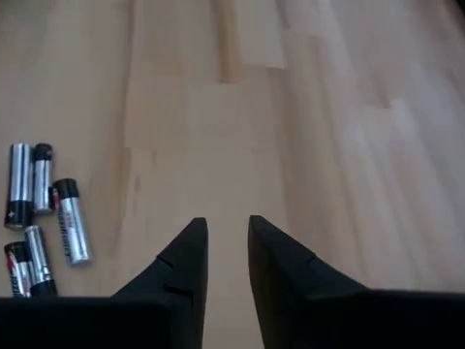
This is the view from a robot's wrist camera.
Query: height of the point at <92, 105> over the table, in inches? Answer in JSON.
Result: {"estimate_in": 0.0}
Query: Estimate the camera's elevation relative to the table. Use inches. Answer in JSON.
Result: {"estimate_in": 7.3}
